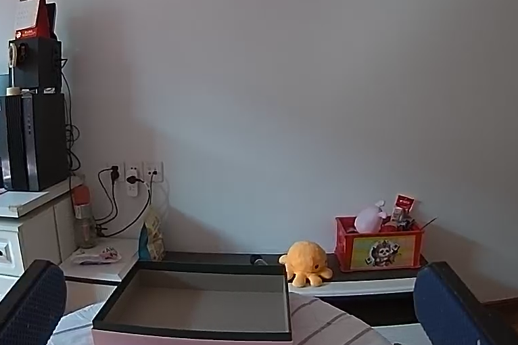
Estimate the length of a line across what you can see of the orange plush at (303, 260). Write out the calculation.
Real span ≈ 17.5 cm
Opposite edges: (295, 242), (316, 285)
Span in pixels = √((316 − 295)² + (285 − 242)²) = 48 px
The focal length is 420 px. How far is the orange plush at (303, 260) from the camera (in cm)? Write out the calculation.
Distance from the camera = focal length × real span ÷ span in pixels = 420 × 17.5 ÷ 48 = 153.1 cm
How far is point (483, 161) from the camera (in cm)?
164.7
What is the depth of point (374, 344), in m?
0.547
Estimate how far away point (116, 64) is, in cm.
170.7
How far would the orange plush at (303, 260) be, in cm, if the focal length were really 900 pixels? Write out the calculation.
Distance from the camera = focal length × real span ÷ span in pixels = 900 × 17.5 ÷ 48 = 328.1 cm
